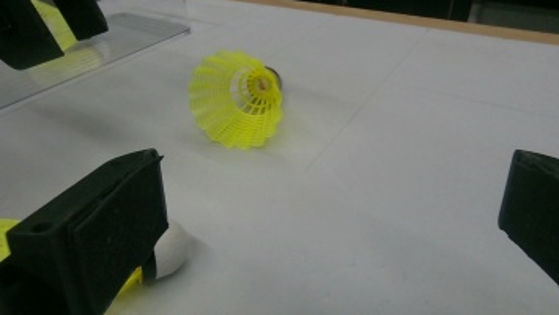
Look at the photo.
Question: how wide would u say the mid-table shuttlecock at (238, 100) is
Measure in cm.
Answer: 6.1 cm or so.

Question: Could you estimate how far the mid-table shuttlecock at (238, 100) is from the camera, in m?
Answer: 0.235 m.

